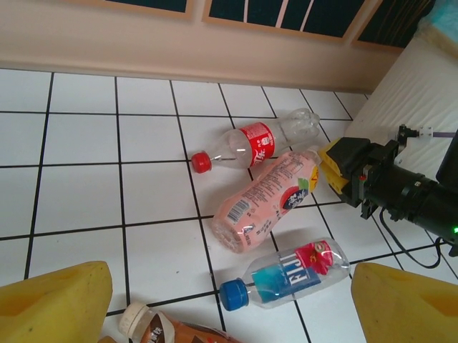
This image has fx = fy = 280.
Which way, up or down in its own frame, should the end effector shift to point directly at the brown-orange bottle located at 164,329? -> down
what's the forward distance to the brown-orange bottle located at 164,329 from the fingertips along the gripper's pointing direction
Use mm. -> roughly 106 millimetres
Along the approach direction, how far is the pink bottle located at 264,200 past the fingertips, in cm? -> roughly 24.0 centimetres
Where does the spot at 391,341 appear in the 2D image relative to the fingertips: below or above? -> below
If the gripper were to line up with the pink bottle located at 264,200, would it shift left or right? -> right
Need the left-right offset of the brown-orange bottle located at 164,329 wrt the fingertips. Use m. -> 0.062 metres left
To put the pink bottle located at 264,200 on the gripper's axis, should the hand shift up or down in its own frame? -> down
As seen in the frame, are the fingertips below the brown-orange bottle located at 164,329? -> no
